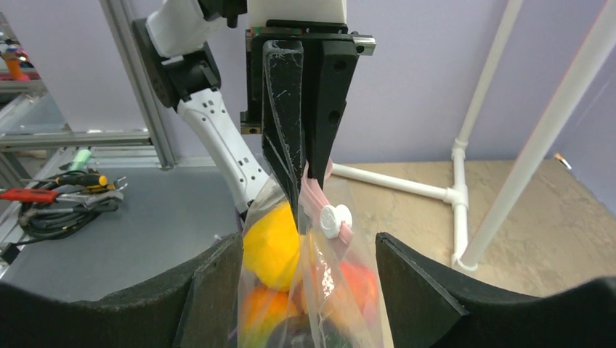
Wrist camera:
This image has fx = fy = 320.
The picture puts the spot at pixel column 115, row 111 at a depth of 855 millimetres.
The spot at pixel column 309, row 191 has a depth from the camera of 197 millimetres.
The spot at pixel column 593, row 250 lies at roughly 622 millimetres from the camera.
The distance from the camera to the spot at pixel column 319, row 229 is 162 millimetres.
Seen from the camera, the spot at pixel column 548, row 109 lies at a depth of 342 millimetres.
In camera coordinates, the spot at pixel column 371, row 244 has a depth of 619 millimetres.
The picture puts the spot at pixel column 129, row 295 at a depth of 69 millimetres.
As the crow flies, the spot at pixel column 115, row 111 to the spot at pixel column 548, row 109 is 957 millimetres.
